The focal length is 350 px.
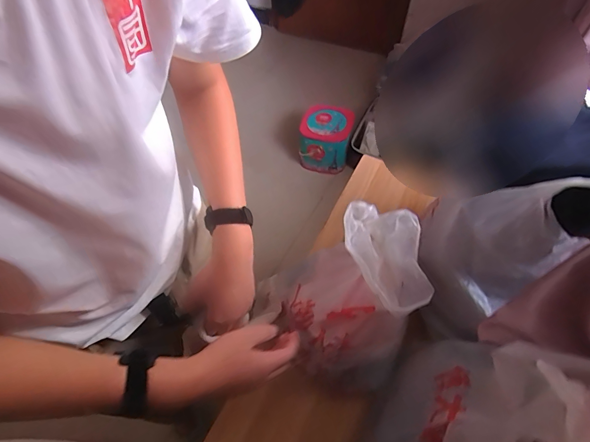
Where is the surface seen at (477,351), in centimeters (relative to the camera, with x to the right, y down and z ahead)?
(25.5, 18.2, 49.5)

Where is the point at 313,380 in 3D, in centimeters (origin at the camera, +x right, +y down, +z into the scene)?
(3.4, 29.8, 65.5)

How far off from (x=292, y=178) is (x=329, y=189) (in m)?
0.239

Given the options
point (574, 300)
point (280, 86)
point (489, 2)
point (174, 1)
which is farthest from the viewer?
point (280, 86)

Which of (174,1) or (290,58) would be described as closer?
(174,1)

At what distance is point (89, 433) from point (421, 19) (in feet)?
7.547

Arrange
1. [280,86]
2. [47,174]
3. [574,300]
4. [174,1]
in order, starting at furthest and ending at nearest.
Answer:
[280,86] → [574,300] → [174,1] → [47,174]

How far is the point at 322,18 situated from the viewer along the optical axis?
2.196m

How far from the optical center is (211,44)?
0.361 m

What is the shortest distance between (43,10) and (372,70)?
75.38 inches

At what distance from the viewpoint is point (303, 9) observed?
222.4 centimetres

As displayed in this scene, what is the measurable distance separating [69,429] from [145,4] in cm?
144.3

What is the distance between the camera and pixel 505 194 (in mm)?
464

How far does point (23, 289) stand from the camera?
28.8cm

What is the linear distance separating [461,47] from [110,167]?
1632 mm

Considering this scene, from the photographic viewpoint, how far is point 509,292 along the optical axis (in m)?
0.531

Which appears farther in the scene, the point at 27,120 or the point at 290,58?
the point at 290,58

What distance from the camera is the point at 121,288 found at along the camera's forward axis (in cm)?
40.1

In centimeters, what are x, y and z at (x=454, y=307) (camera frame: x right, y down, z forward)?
(27.0, 14.6, 59.9)

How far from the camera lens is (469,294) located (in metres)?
0.568

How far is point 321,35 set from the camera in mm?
2244

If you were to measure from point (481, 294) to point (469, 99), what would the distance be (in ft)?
3.701

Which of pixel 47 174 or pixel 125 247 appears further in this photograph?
pixel 125 247
